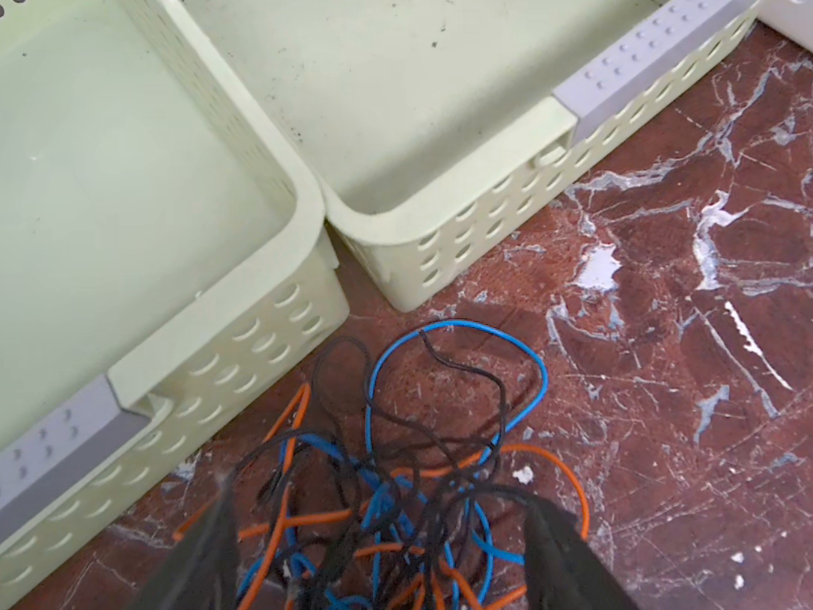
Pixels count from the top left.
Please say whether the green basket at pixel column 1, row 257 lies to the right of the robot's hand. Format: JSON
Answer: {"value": false}
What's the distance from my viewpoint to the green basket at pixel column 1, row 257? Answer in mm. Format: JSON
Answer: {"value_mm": 238}
